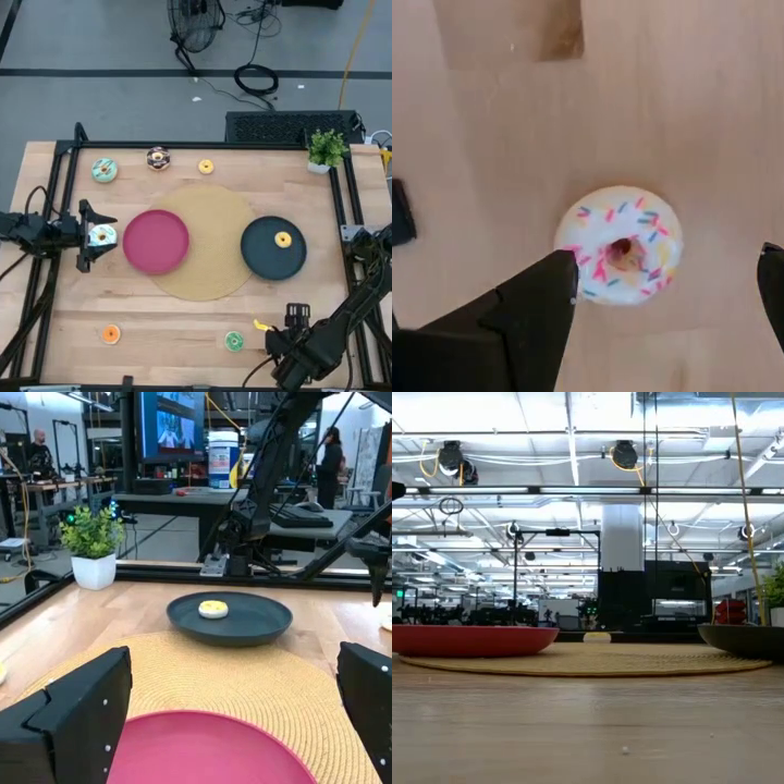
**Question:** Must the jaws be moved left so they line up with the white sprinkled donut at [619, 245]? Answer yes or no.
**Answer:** Yes.

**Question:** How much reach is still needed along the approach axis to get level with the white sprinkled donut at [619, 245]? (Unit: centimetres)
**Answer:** Around 2.0 centimeters.

